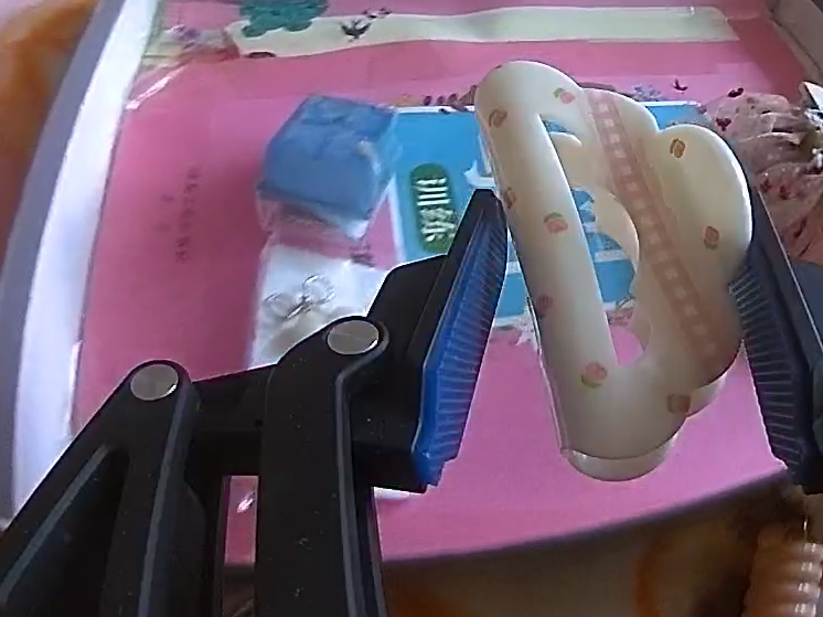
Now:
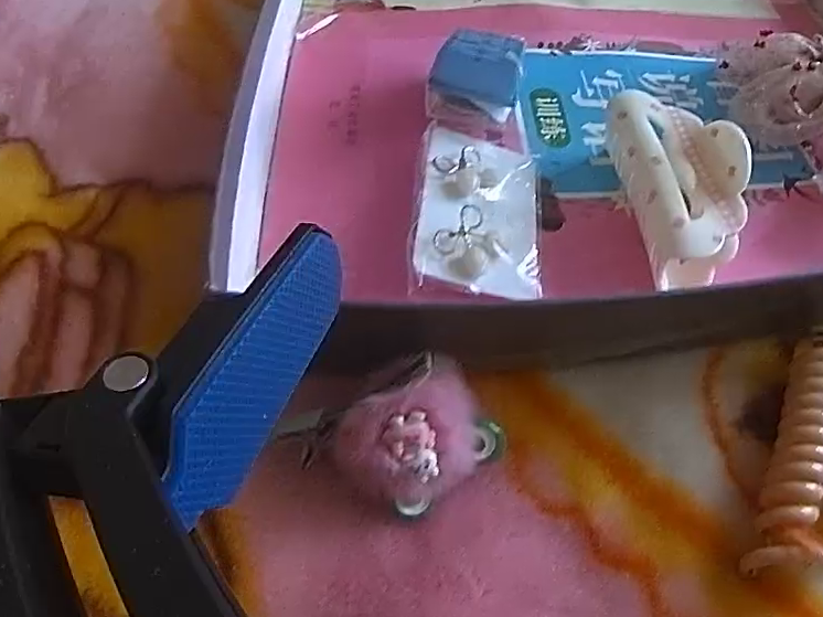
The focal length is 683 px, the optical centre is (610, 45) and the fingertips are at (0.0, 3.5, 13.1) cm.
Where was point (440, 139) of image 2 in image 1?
[281, 262]
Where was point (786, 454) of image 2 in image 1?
out of view
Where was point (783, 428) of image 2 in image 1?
out of view
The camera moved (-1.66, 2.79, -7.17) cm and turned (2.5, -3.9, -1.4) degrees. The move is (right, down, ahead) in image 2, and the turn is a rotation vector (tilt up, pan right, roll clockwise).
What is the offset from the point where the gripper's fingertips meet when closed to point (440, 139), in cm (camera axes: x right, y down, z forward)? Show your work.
Match in image 1: (281, 262)
Lens distortion: too large to triangulate
Depth ≈ 22.7 cm
Right of the camera ≈ -5.8 cm
Down from the camera ≈ 3.2 cm
Offset = (right, down, depth) − fingertips = (-5.8, 3.2, 22.7) − (0.0, 3.5, 13.1) = (-5.8, -0.3, 9.6) cm
Is that point where the fingertips would close? no
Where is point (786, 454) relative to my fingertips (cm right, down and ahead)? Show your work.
Match in image 1: out of view, so can't triangulate
Depth ≈ 15.8 cm
Right of the camera ≈ 4.8 cm
Down from the camera ≈ 11.2 cm
Offset = (right, down, depth) − fingertips = (4.8, 11.2, 15.8) − (0.0, 3.5, 13.1) = (4.8, 7.7, 2.7) cm
Is that point where the fingertips would close? no
